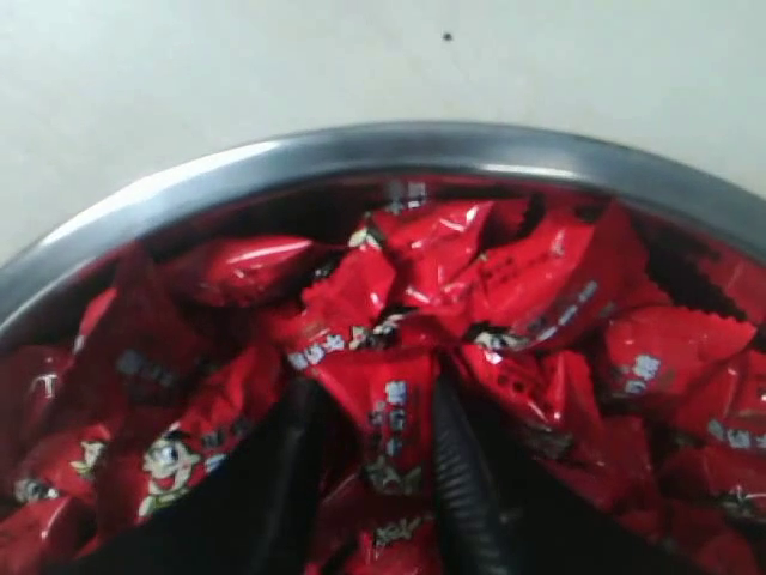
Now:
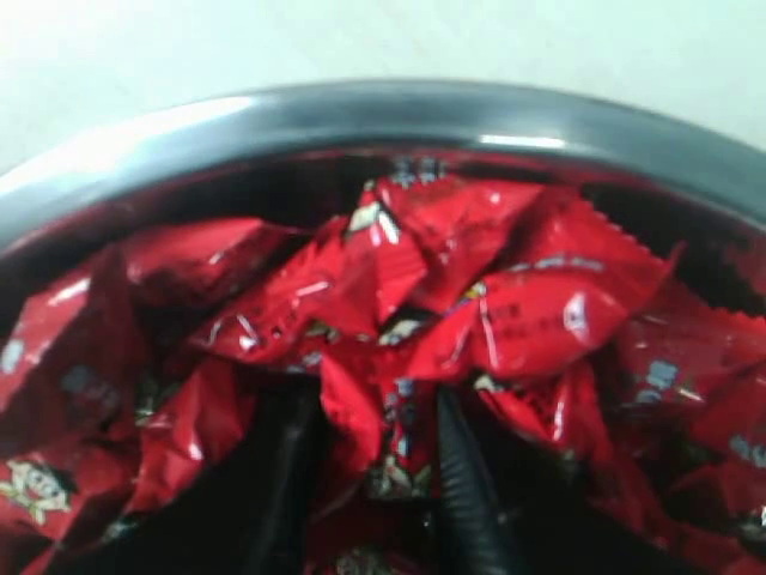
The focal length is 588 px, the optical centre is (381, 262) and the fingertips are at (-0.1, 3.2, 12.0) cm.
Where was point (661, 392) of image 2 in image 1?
[646, 382]
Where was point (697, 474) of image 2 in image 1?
[682, 457]
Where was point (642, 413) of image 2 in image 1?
[630, 402]
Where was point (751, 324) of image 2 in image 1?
[723, 323]
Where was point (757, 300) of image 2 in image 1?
[728, 303]
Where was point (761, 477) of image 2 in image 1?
[736, 457]
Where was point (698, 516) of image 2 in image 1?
[683, 495]
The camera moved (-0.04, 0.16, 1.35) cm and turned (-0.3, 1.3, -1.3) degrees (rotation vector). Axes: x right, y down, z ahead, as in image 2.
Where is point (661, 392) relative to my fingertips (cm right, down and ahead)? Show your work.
Same point in image 1: (646, 382)
Lens distortion: small
With the camera's turn undone = (646, 382) rotated by (0.3, -1.3, 1.3) degrees = (627, 383)
Parallax in x = 627 - 661 = -34 px
Pixels from centre = 627 - 381 = 246 px
Depth = (focal length * move right - pixels from centre * move ahead) / parallax = (588 * (-0.04) - 246 * 1.35) / (-34) = (-23.52 - 332.1) / (-34) = -355.62 / (-34) = 10.5 cm
Right of the camera = (x - centre x) * depth / focal length = (661 - 381) * 10.5 / 588 = 5.0 cm
Down from the camera = (y - centre y) * depth / focal length = (392 - 262) * 10.5 / 588 = 2.3 cm
From the fingertips = (right, down, depth) - fingertips = (5.0, 2.3, 10.5) - (-0.1, 3.2, 12.0) = (5.1, -0.9, -1.5) cm
Is that point where the fingertips would close? maybe
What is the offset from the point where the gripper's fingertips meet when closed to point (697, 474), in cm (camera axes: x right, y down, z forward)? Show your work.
Same point in image 1: (682, 457)
Lens distortion: small
With the camera's turn undone = (682, 457) rotated by (0.3, -1.3, 1.3) degrees = (660, 458)
Parallax in x = 660 - 697 = -37 px
Pixels from centre = 660 - 381 = 279 px
Depth = (focal length * move right - pixels from centre * move ahead) / parallax = (588 * (-0.04) - 279 * 1.35) / (-37) = (-23.52 - 376.65) / (-37) = -400.17 / (-37) = 10.8 cm
Right of the camera = (x - centre x) * depth / focal length = (697 - 381) * 10.8 / 588 = 5.8 cm
Down from the camera = (y - centre y) * depth / focal length = (474 - 262) * 10.8 / 588 = 3.9 cm
From the fingertips = (right, down, depth) - fingertips = (5.8, 3.9, 10.8) - (-0.1, 3.2, 12.0) = (5.9, 0.7, -1.2) cm
Is that point where the fingertips would close? no
